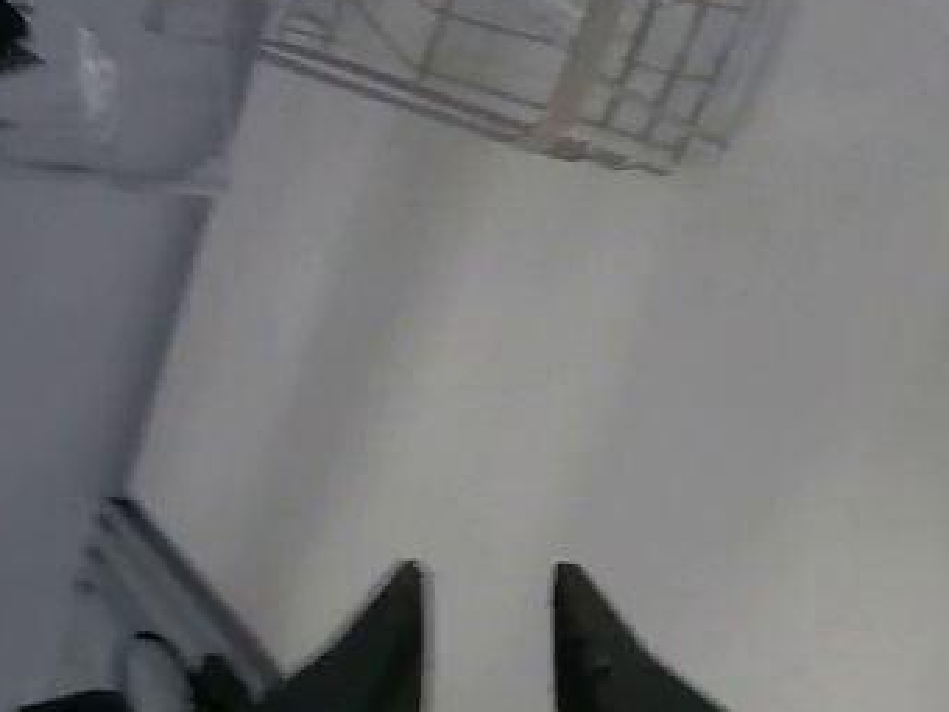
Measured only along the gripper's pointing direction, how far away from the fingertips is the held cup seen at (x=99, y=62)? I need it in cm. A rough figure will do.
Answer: 22
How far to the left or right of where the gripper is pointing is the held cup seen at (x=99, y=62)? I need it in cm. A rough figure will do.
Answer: 12 to the left
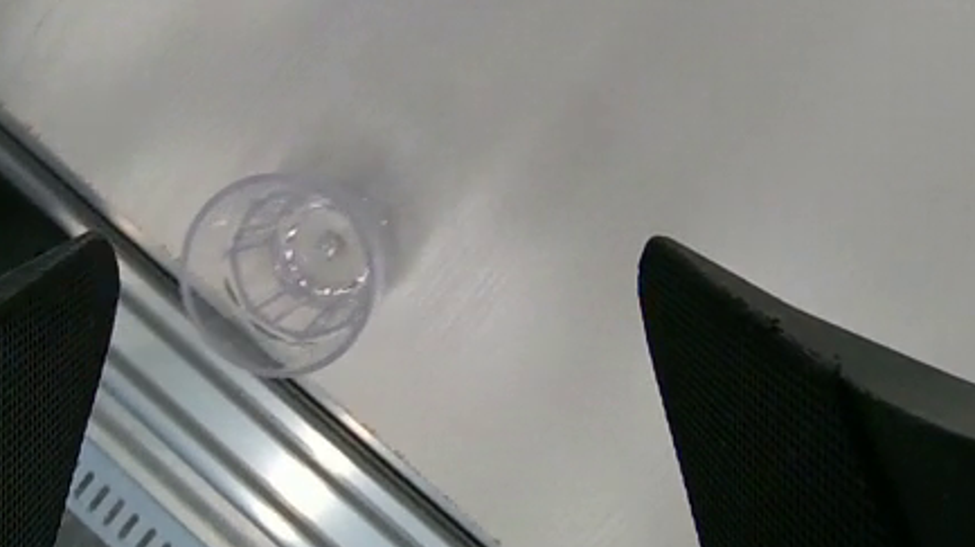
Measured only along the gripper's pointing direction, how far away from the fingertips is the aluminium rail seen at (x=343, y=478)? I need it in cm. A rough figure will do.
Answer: 8
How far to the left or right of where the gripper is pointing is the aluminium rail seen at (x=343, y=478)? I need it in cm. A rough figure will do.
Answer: 2 to the left
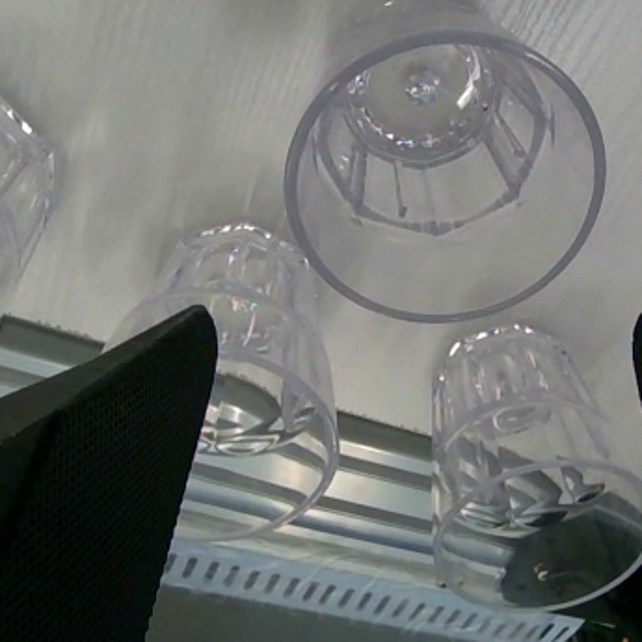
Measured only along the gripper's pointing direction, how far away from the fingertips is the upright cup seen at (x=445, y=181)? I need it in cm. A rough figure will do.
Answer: 12
